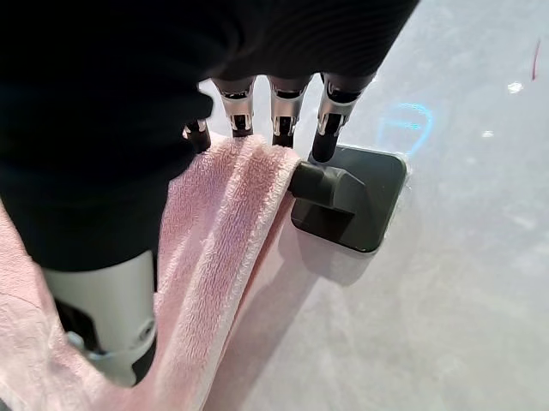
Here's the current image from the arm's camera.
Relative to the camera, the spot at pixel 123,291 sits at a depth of 6.6 cm.
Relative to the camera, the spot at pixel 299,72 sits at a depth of 8.9 cm.
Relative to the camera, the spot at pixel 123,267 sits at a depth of 6.3 cm.
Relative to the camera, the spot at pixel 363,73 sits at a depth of 9.3 cm.
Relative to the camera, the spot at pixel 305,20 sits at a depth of 6.7 cm.
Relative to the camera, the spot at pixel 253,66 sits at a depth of 8.5 cm.
